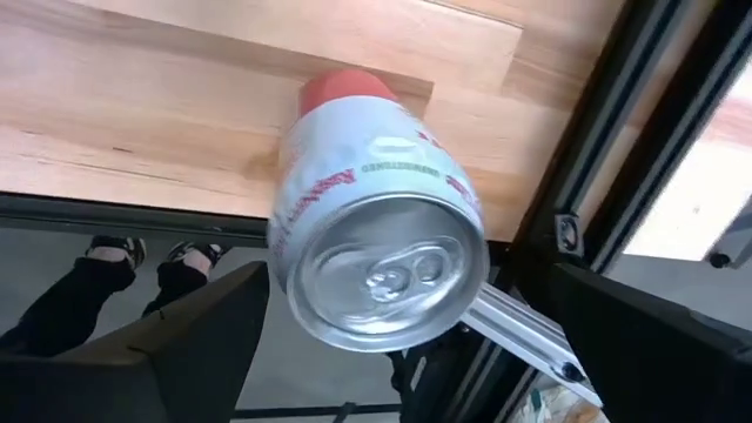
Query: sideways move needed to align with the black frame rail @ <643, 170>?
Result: 0.157 meters right or so.
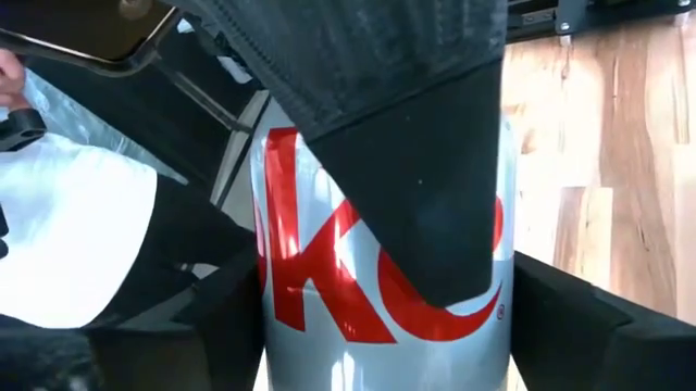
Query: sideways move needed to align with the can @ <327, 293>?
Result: 0.016 meters left or so.
